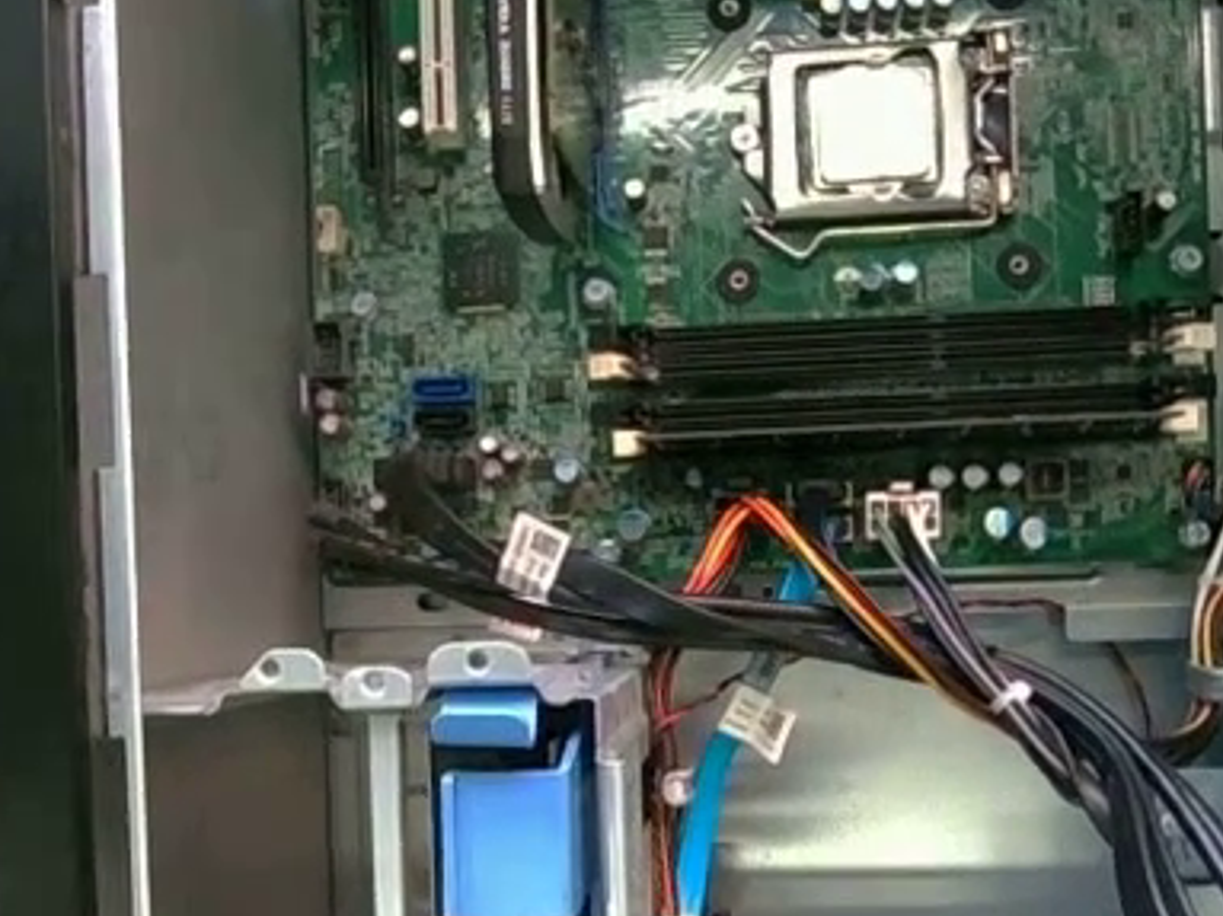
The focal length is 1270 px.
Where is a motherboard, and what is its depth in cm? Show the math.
Location: (761, 154)
Edges: (314, 199), (1205, 199)
Apparent span = 1205 - 314 = 891 px
True span ≈ 24.3 cm
Depth = focal length * true span / apparent span = 1270 * 24.3 / 891 = 34.6 cm
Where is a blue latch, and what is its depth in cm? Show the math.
Location: (512, 780)
Edges: (439, 812), (585, 805)
Apparent span = sqrt((585 - 439)^2 + (812 - 805)^2) = 146 px
True span ≈ 2.5 cm
Depth = focal length * true span / apparent span = 1270 * 2.5 / 146 = 21.7 cm
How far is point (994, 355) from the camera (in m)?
0.333
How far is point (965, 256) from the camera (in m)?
0.339
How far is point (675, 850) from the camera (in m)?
0.299
